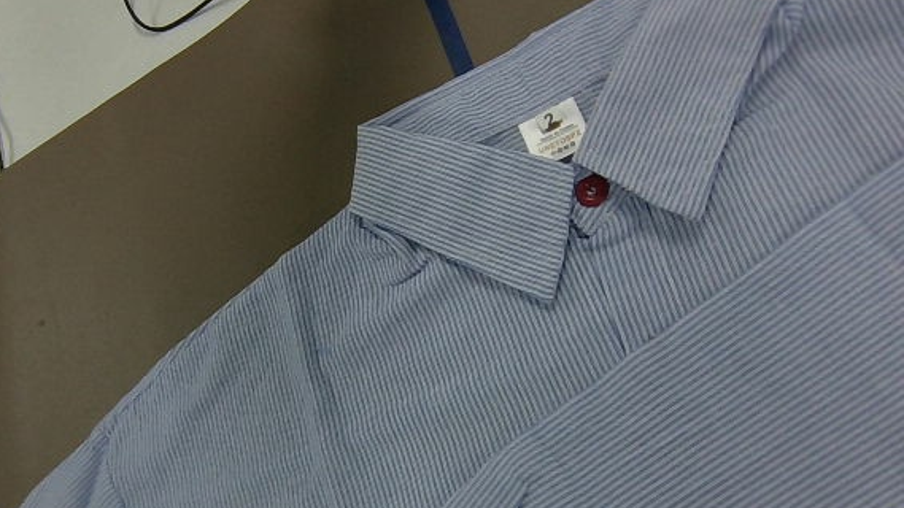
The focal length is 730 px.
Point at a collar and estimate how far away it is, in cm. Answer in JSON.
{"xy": [669, 45], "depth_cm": 28.6}
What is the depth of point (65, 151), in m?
0.451
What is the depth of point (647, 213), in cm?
29.1
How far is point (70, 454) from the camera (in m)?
0.393
